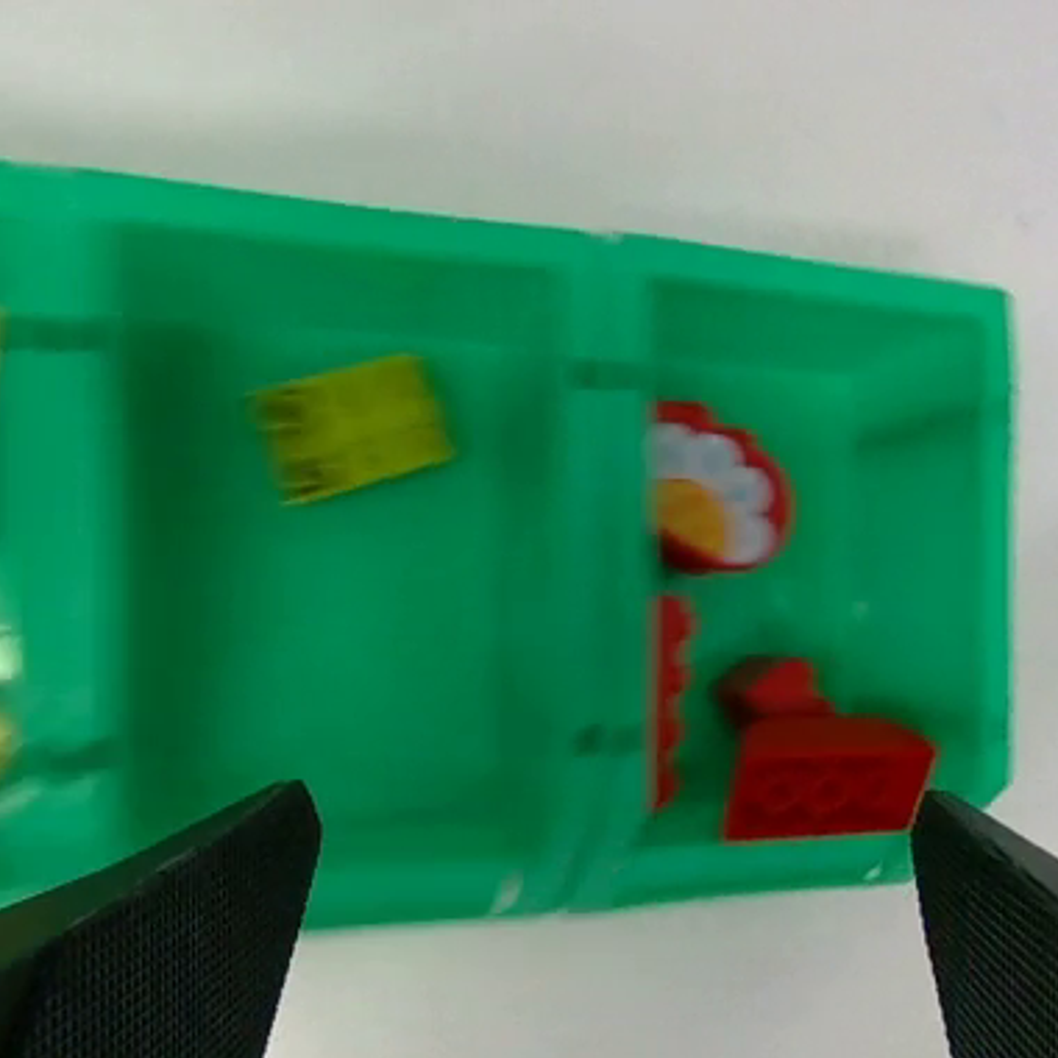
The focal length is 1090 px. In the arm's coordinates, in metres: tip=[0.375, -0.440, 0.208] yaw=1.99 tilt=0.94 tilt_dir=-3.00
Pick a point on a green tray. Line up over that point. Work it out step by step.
Green tray: pixel (419, 647)
Going straight down, the gripper lands at: (416, 736)
Gap right in the image ≈ 0.001 m
Gap up in the image ≈ 0.027 m
Image right, in the arm's axes = (cos(yaw), sin(yaw)) = (cos(1.99), sin(1.99)) = (-0.407, 0.913)
Image up, in the arm's axes = (-sin(yaw), cos(yaw)) = (-0.913, -0.407)
Move = gap right * image right + gap up * image up = 0.001 * (-0.407, 0.913) + 0.027 * (-0.913, -0.407) = (-0.025, -0.010) m
New position = tip + move = (0.375, -0.440) + (-0.025, -0.010) = (0.350, -0.450) m
Length of the move = sqrt((-0.025)^2 + (-0.010)^2) = 0.027 m
Lined up before the move (within 0.02 m)? 0.027 >= 0.02, so no
